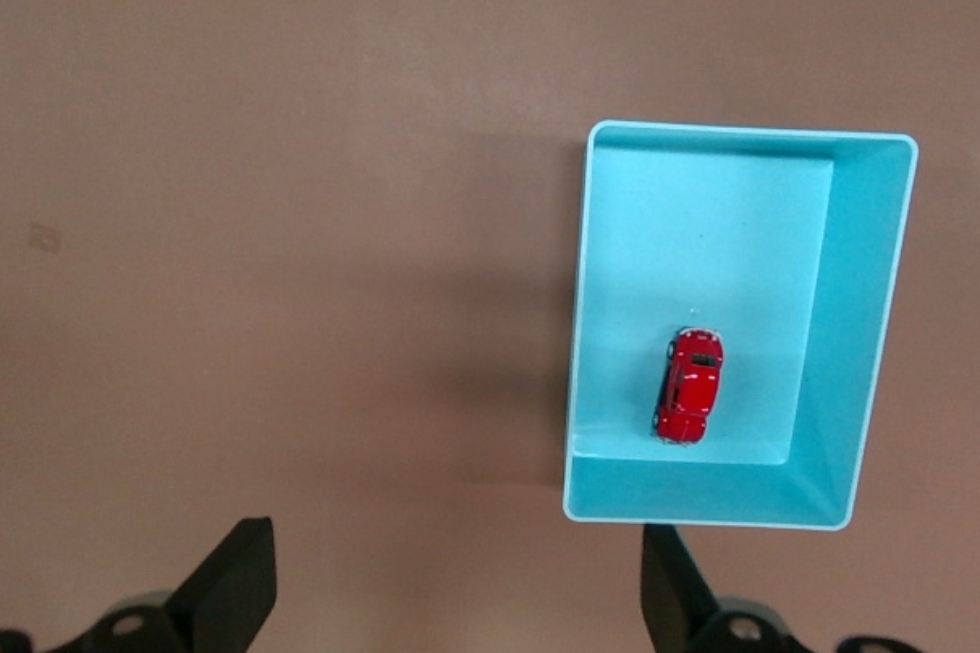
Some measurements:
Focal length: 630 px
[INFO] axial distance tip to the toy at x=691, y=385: 38.4 centimetres.
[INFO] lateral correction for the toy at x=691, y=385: 17.9 centimetres to the right.
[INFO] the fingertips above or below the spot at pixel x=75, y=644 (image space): Above.
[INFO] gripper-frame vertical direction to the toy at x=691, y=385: Down.
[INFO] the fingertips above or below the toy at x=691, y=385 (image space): Below.
